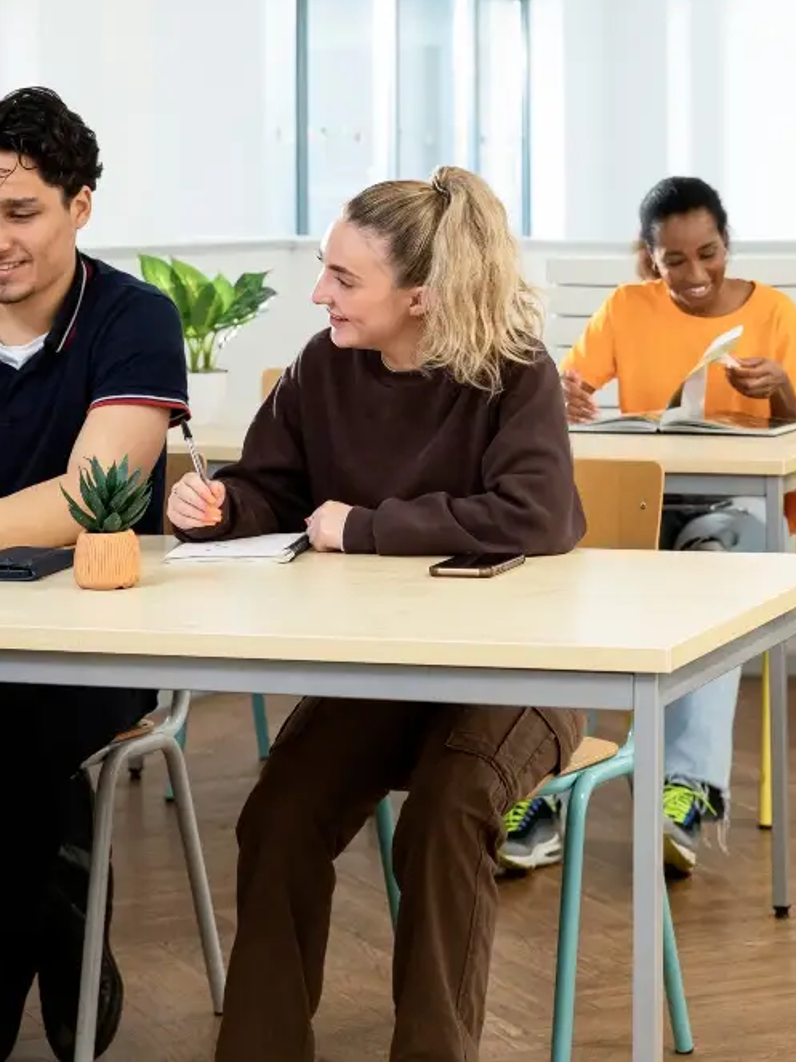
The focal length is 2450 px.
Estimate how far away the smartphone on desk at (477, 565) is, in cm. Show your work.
Endpoints: (429, 568), (523, 563)
Real size ~ 11.3 cm
Size in the image = sqrt((523 - 429)**2 + (568 - 563)**2) = 94 px
Depth = focal length * real size / size in the image = 2450 * 11.3 / 94 = 294.5 cm
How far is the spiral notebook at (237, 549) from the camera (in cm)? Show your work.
Endpoints: (166, 554), (308, 547)
Real size ~ 17.8 cm
Size in the image = sqrt((308 - 166)**2 + (554 - 547)**2) = 142 px
Depth = focal length * real size / size in the image = 2450 * 17.8 / 142 = 307.1 cm
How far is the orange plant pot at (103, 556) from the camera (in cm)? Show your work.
Endpoints: (73, 560), (141, 560)
Real size ~ 7.7 cm
Size in the image = 141 - 73 = 68 px
Depth = focal length * real size / size in the image = 2450 * 7.7 / 68 = 277.4 cm
